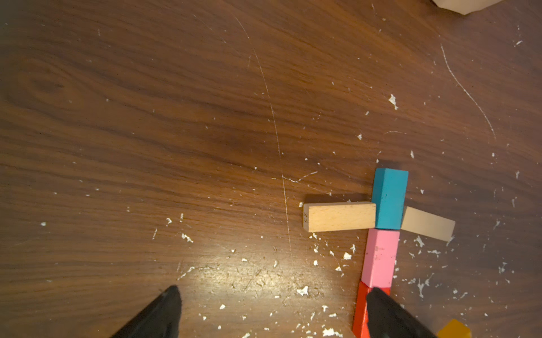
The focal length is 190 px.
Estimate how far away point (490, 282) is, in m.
0.28
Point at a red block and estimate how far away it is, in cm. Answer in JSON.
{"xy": [360, 318], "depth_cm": 21.2}
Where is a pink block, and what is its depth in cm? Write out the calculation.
Location: (382, 240)
Edges: (365, 256), (394, 260)
Span in pixels = √((394 − 365)² + (260 − 256)²) = 29 px
Physical span ≈ 3.3 cm
Depth = focal length × physical span ÷ span in pixels = 190 × 3.3 ÷ 29 = 21.6 cm
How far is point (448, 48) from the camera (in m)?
0.22
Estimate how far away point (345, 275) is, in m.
0.21
